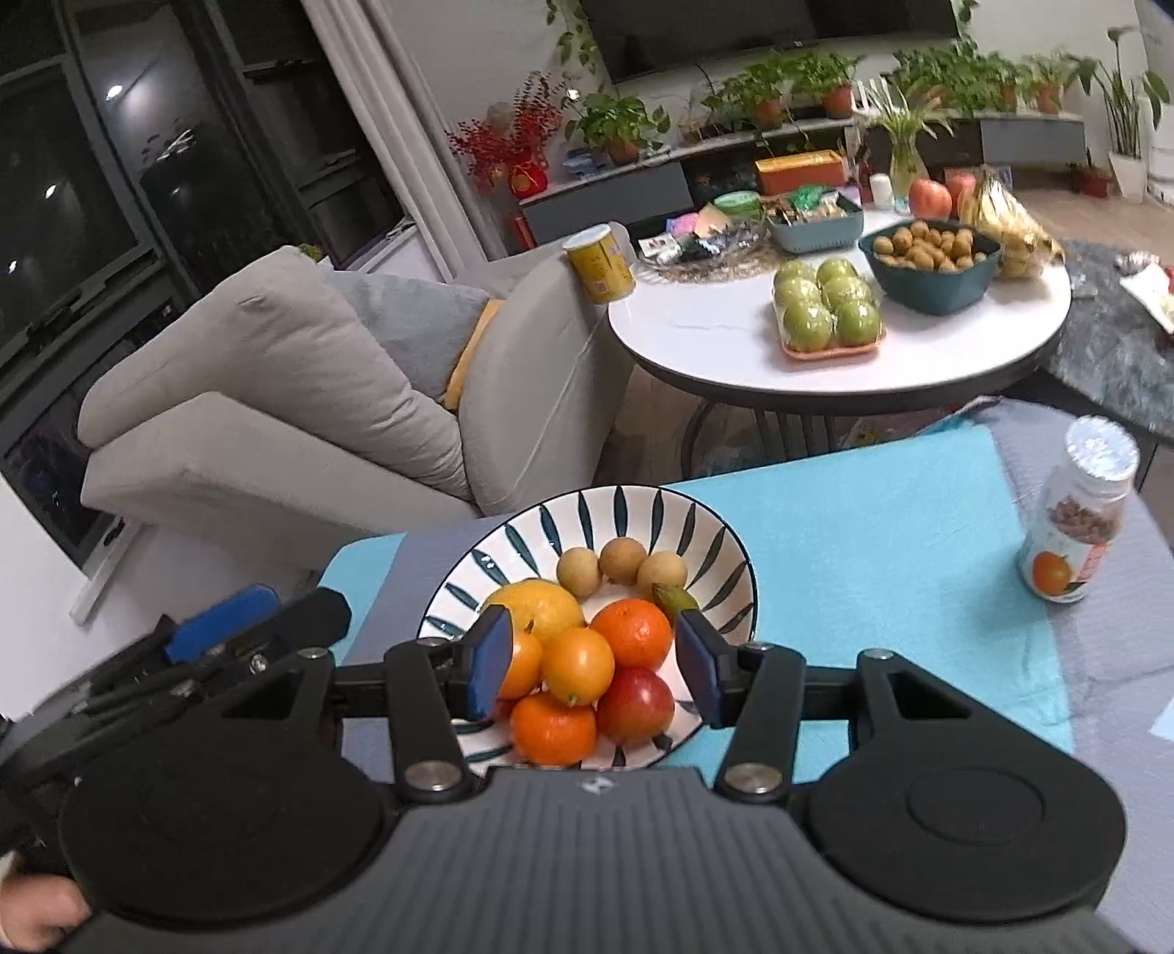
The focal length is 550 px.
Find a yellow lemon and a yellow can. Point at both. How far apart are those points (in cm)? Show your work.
Yellow lemon: at (540, 610), depth ≈ 25.3 cm
Yellow can: at (600, 263), depth ≈ 84.0 cm
Gap across the image ≈ 42.3 cm
Depth gap = 84.0 - 25.3 = 58.7 cm
Straight-line distance = sqrt(gap across the image^2 + depth gap^2) = sqrt(42.3^2 + 58.7^2) = 72.4 cm
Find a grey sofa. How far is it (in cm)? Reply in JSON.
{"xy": [294, 412], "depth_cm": 47.4}
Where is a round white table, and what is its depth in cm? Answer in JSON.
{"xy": [734, 338], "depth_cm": 66.6}
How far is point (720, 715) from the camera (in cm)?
8.8
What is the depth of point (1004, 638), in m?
0.195
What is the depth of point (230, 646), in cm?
12.6
